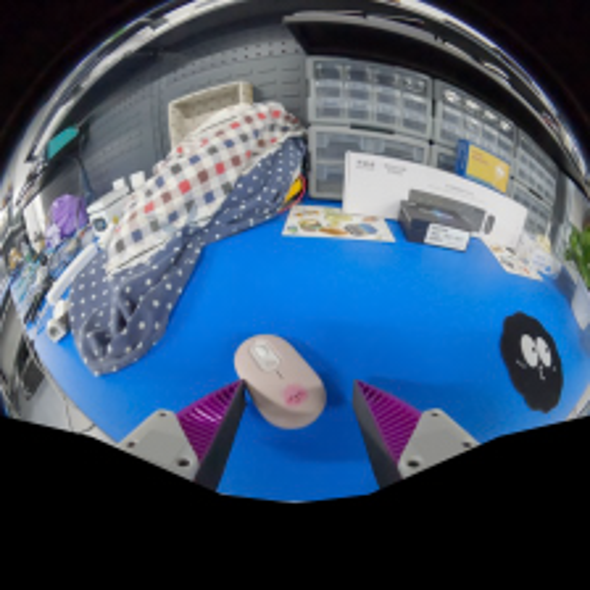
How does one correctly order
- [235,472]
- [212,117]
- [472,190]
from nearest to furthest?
[235,472], [472,190], [212,117]

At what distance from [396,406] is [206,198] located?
0.396 m

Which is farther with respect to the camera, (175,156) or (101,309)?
(175,156)

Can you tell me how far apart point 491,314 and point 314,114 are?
0.521m

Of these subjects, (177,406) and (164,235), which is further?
(164,235)

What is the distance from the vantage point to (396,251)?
37.5 cm

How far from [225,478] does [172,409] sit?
8.7 centimetres

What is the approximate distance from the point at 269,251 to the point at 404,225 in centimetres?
27.6

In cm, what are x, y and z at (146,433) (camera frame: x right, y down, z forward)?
(-6.7, 6.3, 7.2)

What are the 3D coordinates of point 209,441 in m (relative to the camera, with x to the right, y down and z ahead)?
(-0.038, 0.065, 0.081)

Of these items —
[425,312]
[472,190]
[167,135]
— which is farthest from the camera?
[167,135]

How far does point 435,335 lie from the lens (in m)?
0.240

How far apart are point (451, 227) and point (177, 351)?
495mm

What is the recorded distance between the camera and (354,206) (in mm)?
467

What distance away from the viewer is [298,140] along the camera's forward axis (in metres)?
0.450

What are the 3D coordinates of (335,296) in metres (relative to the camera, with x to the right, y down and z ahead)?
(0.052, 0.003, 0.295)

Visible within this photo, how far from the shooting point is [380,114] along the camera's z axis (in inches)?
14.35

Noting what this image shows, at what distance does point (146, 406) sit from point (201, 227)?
0.301 meters

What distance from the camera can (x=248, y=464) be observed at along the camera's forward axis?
14.9cm

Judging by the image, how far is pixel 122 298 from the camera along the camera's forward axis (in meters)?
0.238

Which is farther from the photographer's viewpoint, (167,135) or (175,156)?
(167,135)

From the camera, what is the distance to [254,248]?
1.267 ft

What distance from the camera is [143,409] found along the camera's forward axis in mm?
177
